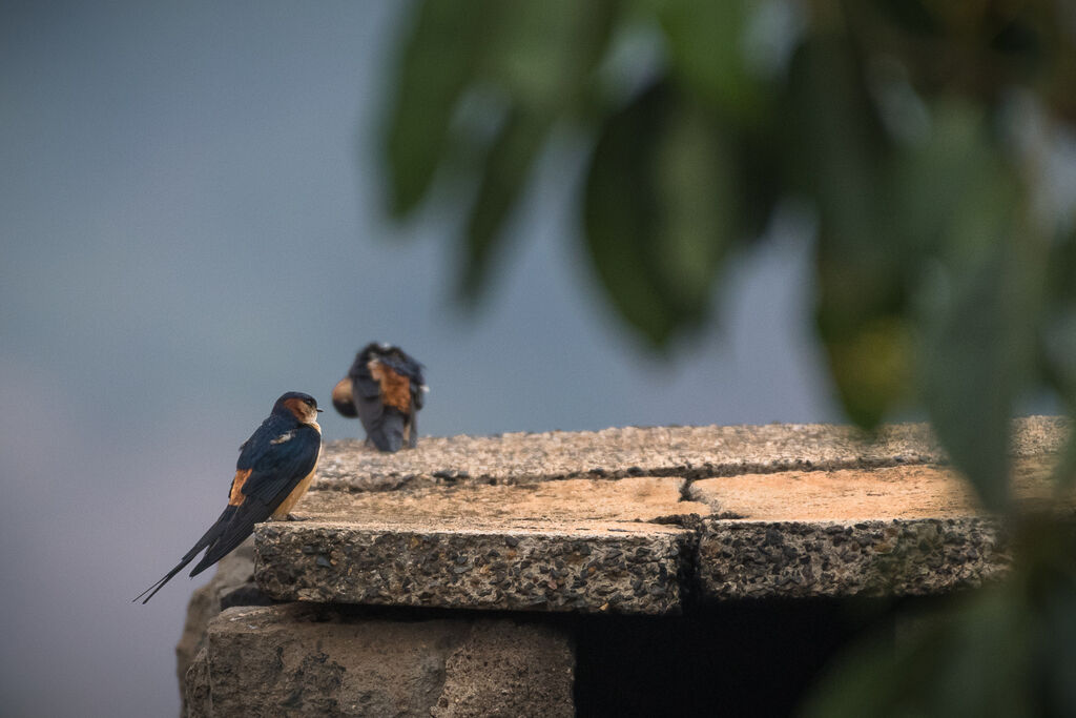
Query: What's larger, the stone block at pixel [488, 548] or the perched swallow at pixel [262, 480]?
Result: stone block
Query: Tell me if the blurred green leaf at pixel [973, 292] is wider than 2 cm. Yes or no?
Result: yes
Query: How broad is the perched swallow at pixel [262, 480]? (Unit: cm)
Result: 4.7
